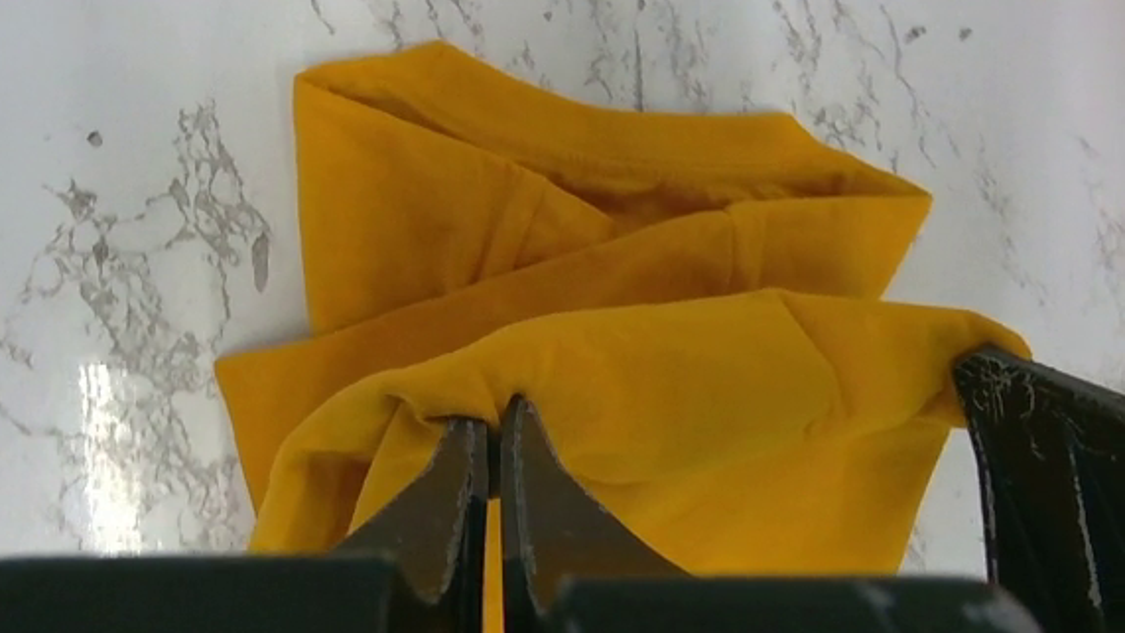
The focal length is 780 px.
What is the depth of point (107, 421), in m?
0.245
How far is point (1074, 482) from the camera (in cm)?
17.5
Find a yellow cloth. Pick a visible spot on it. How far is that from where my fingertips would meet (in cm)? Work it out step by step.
Where the fingertips would meet: at (497, 421), depth ≈ 14.9 cm
Yellow cloth: at (666, 277), depth ≈ 26.4 cm
Ahead = object depth − fingertip depth = 26.4 − 14.9 = 11.5 cm
Right of the fingertips ≈ 5.7 cm
Down from the fingertips ≈ -3.5 cm
Total distance = √(ahead² + right² + down²) = √(11.5² + 5.7² + (-3.5)²) = 13.3 cm
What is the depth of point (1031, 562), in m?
0.183
